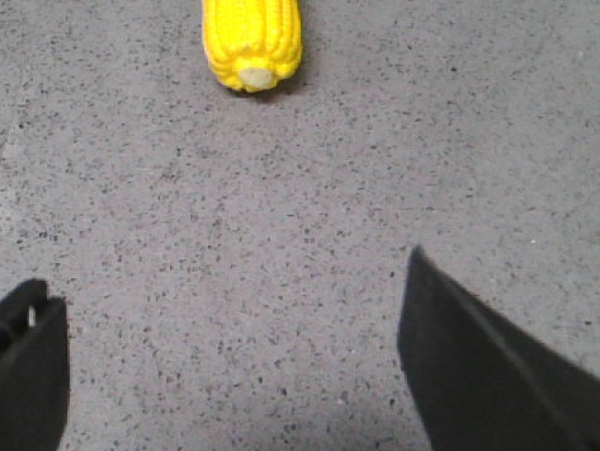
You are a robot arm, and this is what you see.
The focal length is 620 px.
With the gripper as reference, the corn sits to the right.
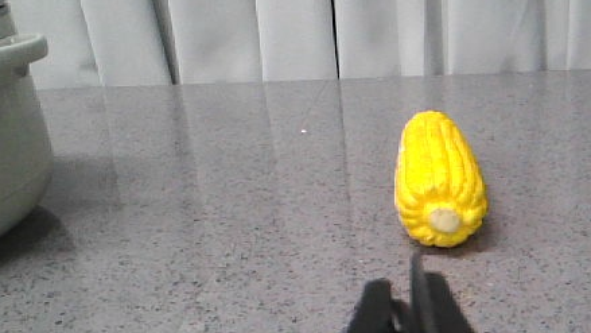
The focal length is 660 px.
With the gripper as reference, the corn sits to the right.
